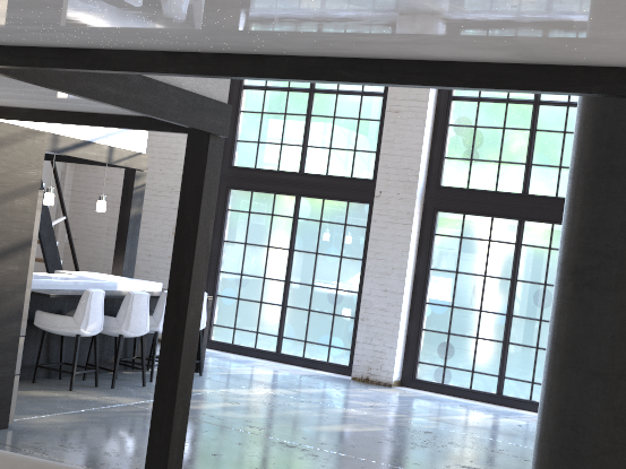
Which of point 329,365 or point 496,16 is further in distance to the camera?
point 329,365

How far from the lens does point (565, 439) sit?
3.70 m

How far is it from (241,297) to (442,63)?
34.5 feet

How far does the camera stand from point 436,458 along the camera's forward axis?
27.1ft

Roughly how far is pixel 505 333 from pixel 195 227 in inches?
268

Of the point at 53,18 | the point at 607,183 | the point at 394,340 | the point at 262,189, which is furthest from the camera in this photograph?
the point at 262,189

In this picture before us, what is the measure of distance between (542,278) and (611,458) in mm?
8260

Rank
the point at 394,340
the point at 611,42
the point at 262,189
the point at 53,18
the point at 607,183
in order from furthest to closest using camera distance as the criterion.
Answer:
the point at 262,189
the point at 394,340
the point at 607,183
the point at 53,18
the point at 611,42

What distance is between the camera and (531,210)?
1176 centimetres

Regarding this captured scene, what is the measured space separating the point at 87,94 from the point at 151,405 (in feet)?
15.5

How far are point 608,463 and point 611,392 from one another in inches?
10.1

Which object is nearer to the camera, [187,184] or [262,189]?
[187,184]

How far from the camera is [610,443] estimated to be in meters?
3.61

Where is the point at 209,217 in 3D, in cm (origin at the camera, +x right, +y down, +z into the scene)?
(-61, -10, 592)

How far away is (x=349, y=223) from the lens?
12.9 meters

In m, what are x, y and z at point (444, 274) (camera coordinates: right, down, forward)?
(1.61, 0.48, 12.26)

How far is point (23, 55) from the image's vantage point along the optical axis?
158 inches

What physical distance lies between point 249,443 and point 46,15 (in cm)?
520

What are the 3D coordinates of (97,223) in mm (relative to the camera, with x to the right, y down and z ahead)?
(-3066, -161, 14323)

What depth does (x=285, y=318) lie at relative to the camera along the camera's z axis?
43.4ft

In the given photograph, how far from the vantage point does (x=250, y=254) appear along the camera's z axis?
1352 centimetres

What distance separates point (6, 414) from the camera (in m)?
7.32

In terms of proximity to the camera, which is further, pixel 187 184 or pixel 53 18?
pixel 187 184
